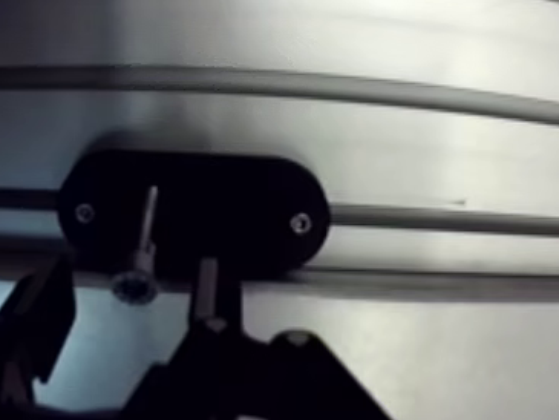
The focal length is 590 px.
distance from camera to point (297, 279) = 23.8 cm
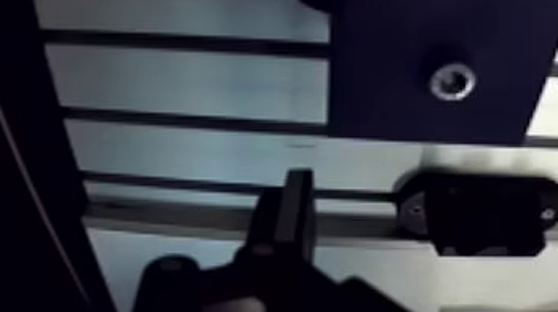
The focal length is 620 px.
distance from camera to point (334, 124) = 21.7 cm
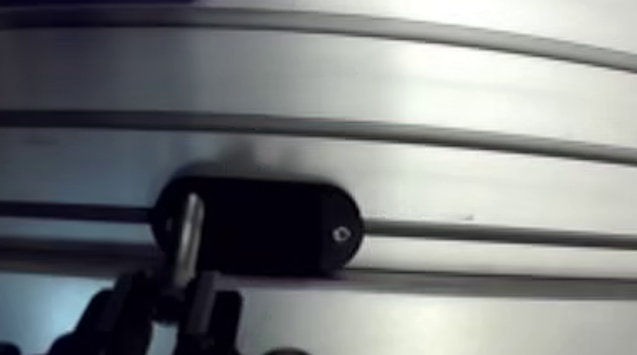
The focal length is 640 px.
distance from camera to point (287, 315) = 32.9 cm
